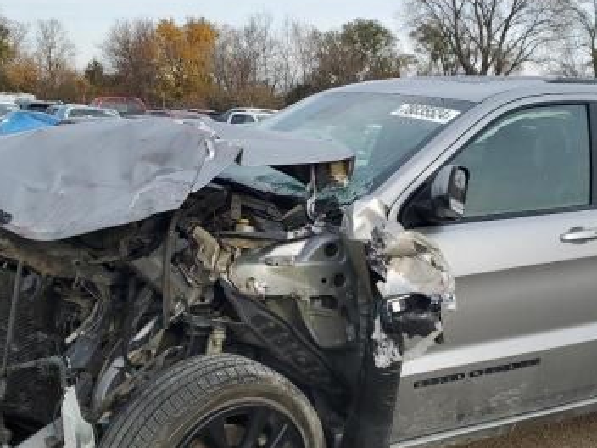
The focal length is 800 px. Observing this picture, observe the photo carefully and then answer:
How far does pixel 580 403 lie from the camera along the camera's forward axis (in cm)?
353

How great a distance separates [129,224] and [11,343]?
699 millimetres

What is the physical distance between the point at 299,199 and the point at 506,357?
1.07 meters

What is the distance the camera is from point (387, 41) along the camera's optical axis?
5731 cm

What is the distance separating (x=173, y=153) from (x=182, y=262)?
39 centimetres

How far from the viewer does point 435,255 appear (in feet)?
9.27

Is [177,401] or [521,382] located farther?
[521,382]

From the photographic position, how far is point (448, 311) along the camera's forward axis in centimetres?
284

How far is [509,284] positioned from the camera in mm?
3142

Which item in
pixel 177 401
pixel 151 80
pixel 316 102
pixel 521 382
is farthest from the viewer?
pixel 151 80

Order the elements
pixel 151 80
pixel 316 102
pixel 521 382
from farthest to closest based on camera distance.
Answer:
pixel 151 80 > pixel 316 102 > pixel 521 382

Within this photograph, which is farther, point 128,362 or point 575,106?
point 575,106

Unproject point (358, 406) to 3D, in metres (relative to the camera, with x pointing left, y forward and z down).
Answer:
(-0.23, 3.02, 0.69)

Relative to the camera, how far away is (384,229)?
9.09ft

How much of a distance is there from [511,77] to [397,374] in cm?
173

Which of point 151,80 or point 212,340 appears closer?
point 212,340

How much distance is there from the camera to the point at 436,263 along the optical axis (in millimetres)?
2808

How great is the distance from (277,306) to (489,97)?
1.32 m

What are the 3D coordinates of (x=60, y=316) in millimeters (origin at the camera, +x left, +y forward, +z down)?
(924, 3218, 361)

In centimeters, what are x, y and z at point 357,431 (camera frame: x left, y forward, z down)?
(-22, 301, 79)

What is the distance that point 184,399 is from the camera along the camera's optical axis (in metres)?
2.66

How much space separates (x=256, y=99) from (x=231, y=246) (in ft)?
145

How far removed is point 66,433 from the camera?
272 centimetres
